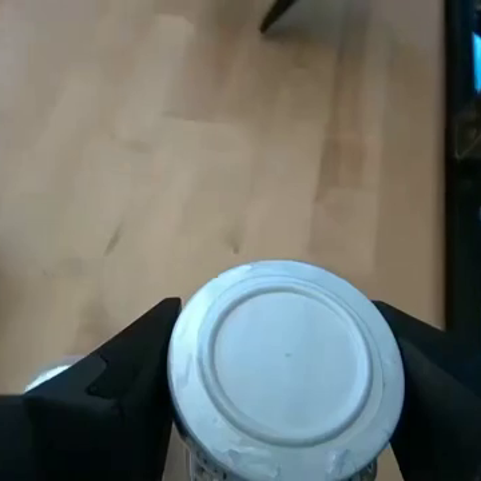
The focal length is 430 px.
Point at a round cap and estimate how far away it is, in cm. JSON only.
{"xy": [285, 361], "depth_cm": 7.7}
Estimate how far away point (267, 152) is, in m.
0.352
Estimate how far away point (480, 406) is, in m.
0.061
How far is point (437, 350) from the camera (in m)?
0.076
